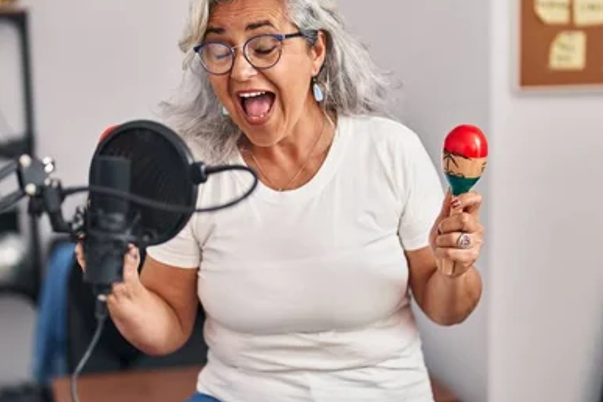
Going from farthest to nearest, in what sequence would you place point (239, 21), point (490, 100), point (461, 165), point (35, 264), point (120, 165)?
1. point (35, 264)
2. point (490, 100)
3. point (239, 21)
4. point (461, 165)
5. point (120, 165)

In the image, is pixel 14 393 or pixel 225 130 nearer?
pixel 225 130

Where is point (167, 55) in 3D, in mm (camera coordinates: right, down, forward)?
(-523, -568, 4228)

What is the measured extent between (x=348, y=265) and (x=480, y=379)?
124 centimetres

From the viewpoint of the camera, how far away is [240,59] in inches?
70.2

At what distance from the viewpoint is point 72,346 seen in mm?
3346

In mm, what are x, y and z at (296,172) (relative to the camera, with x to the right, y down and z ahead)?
(-8, -50, 1882)

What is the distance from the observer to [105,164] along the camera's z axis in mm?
1129

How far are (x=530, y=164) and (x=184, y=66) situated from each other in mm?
1201

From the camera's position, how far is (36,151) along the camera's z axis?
4.19 metres

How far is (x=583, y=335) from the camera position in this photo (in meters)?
2.94

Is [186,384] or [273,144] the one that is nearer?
[273,144]

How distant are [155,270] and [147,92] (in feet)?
8.12

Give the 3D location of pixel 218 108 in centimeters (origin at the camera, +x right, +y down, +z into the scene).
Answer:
(-15, -17, 193)

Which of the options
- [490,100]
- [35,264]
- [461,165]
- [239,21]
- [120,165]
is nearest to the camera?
[120,165]

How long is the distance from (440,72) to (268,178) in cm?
131

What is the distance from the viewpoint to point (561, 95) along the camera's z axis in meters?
2.81

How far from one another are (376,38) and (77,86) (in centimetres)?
127

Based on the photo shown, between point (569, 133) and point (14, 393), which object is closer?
point (569, 133)

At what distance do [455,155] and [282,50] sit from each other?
1.40 feet

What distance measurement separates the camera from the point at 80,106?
419 centimetres

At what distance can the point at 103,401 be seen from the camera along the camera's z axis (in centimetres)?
298

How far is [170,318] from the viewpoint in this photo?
72.2 inches
